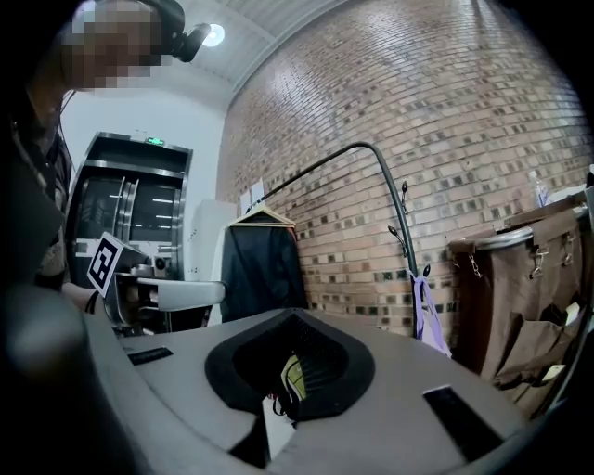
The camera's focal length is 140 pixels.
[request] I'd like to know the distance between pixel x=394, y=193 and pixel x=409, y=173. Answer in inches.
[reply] 11.7
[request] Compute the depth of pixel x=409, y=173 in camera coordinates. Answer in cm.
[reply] 54.9
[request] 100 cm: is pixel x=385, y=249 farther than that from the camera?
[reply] No.
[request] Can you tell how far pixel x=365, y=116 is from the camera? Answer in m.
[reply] 0.682
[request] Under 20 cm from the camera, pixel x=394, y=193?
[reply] No.
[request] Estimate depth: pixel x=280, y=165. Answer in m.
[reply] 1.176
